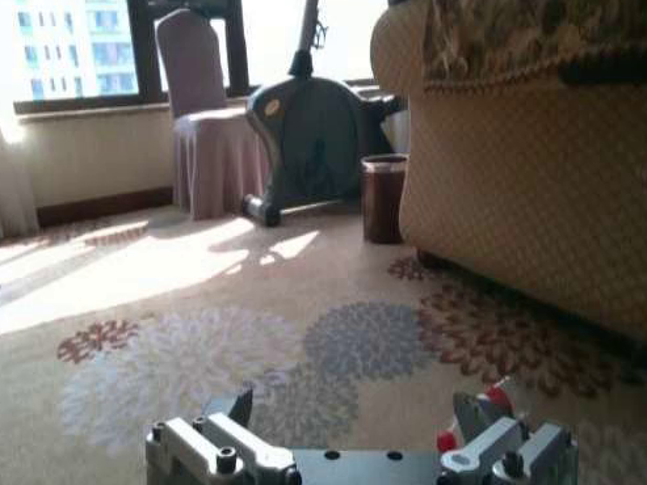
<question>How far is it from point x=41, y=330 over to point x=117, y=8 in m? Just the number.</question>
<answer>1.94</answer>
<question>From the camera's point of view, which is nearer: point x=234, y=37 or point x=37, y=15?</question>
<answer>point x=37, y=15</answer>
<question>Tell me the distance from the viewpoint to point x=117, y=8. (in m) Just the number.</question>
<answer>2.70</answer>
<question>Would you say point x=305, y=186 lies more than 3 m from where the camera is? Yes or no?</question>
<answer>No.</answer>
